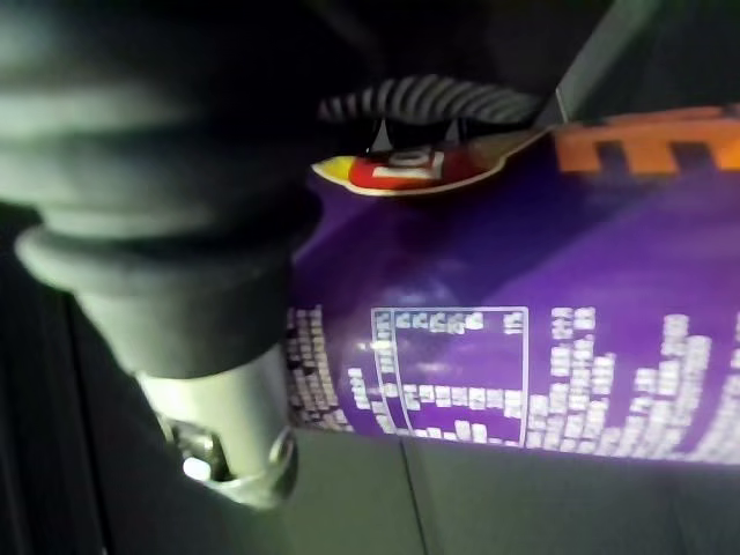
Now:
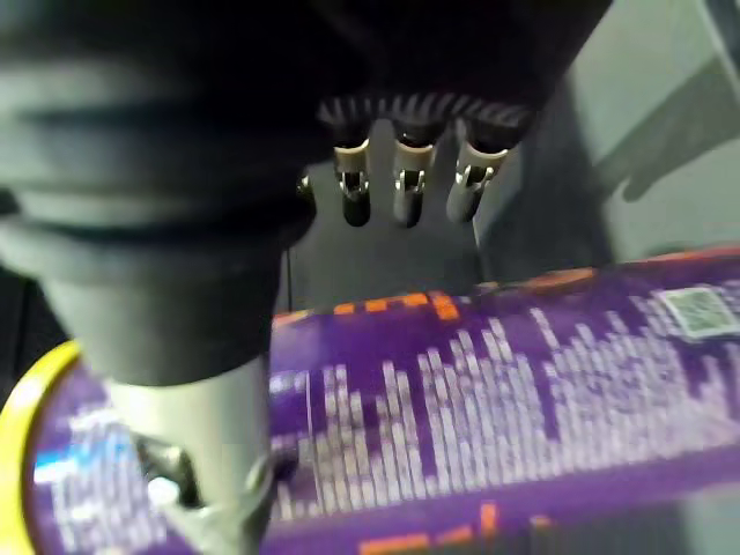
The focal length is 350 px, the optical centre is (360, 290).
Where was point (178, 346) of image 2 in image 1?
on the gripper
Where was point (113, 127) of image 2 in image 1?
on the gripper
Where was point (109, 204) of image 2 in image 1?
on the gripper
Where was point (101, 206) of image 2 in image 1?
on the gripper
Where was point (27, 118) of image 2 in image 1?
moved
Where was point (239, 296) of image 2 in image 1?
on the gripper
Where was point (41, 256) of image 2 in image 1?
on the gripper
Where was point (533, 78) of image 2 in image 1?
on the gripper
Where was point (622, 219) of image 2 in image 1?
out of view
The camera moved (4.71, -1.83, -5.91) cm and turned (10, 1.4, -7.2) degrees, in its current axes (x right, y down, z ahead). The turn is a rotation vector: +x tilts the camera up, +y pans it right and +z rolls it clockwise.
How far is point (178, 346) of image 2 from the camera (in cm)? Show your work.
In image 1: it moves with the camera, so can't triangulate
Depth by eye ≈ 5.4 cm
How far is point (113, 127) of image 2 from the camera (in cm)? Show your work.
In image 1: it moves with the camera, so can't triangulate
Depth by eye ≈ 4.0 cm
